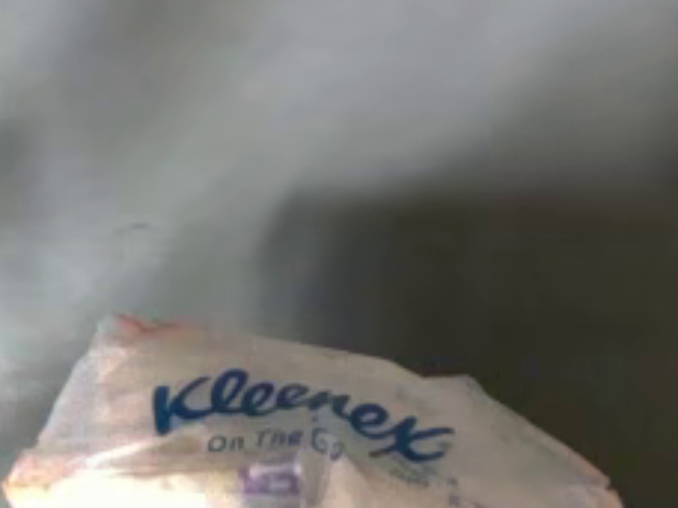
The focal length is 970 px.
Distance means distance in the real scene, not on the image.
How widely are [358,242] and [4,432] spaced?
0.059m

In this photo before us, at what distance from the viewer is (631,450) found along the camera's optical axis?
138 mm

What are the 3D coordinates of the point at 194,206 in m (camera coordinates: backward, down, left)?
(-0.131, -0.006, 0.020)

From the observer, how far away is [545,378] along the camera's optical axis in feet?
0.446

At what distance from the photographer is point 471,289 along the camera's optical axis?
13.3cm

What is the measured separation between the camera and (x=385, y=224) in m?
0.131

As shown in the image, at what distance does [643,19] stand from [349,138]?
0.040 metres

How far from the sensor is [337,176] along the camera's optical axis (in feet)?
0.427

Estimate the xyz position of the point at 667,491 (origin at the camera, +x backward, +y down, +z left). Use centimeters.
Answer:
(-13.9, 3.5, -4.8)

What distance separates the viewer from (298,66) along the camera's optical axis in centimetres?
12.7

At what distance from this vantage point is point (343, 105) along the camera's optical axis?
0.128m

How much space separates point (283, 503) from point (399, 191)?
73 millimetres

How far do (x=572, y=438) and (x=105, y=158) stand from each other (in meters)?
0.076

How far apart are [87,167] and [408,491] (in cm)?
8.1

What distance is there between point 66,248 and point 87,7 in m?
0.032

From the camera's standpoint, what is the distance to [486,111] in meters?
0.128

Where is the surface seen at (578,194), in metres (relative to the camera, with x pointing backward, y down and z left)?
(-0.130, -0.008, -0.032)

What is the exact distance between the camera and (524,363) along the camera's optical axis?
0.444ft
